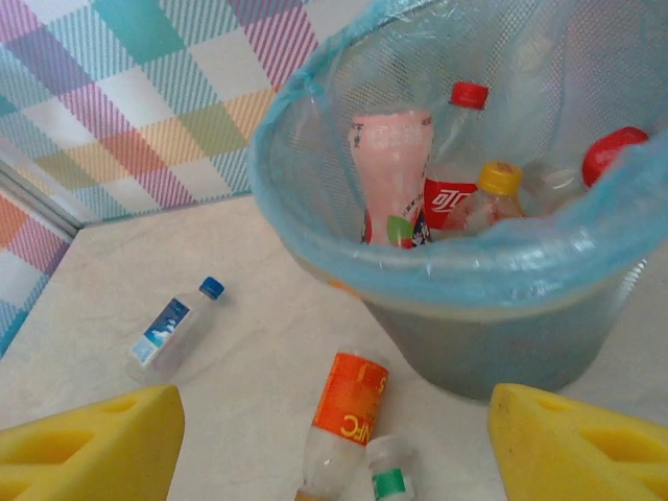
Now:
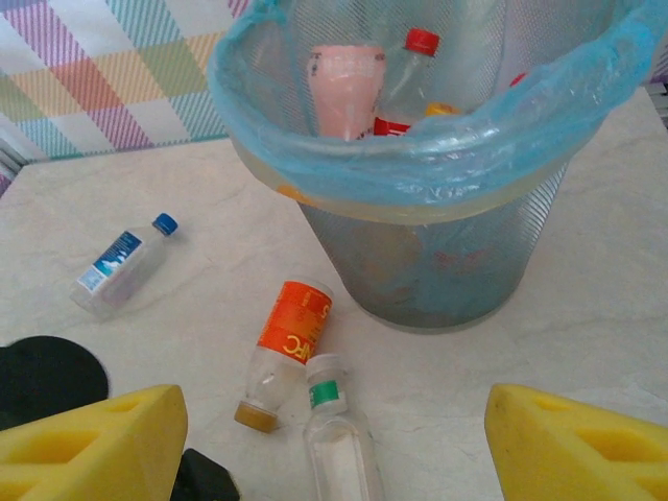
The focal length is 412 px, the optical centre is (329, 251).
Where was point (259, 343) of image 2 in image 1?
[314, 423]
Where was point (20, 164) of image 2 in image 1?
[76, 227]
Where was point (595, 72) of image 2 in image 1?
out of view
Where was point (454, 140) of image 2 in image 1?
[538, 253]
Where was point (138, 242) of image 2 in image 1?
[186, 310]
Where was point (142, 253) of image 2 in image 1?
[190, 320]
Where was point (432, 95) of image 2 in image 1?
[484, 148]
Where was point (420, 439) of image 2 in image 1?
out of view
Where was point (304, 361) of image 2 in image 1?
[363, 444]
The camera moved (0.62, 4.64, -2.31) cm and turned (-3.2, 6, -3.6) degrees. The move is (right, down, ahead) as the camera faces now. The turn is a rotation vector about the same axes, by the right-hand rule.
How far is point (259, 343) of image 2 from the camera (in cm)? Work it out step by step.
In image 1: (314, 423)
Lens distortion: small
With the camera's turn undone = (314, 423) rotated by (3.2, -6, 3.6) degrees = (261, 396)
Disparity in y = 396 - 343 = 53 px
Pixels from centre = 396 - 251 = 145 px
Depth = (focal length * move down - pixels from centre * move ahead) / disparity = (412 * 4.64 - 145 * (-2.31)) / 53 = (1911.68 - (-334.95)) / 53 = 2246.63 / 53 = 42.4 cm
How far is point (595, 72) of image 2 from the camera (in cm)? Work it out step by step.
In image 1: out of view, so can't triangulate
Depth by eye ~ 18.6 cm
